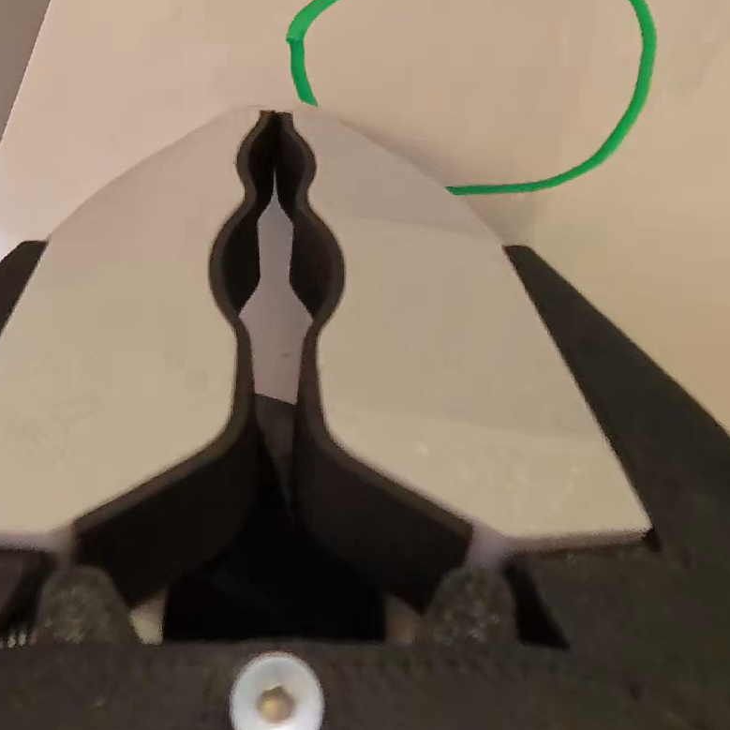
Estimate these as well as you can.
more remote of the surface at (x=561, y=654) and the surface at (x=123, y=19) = the surface at (x=123, y=19)
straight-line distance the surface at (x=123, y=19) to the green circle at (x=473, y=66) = 0.070 metres
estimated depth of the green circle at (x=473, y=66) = 0.139 metres
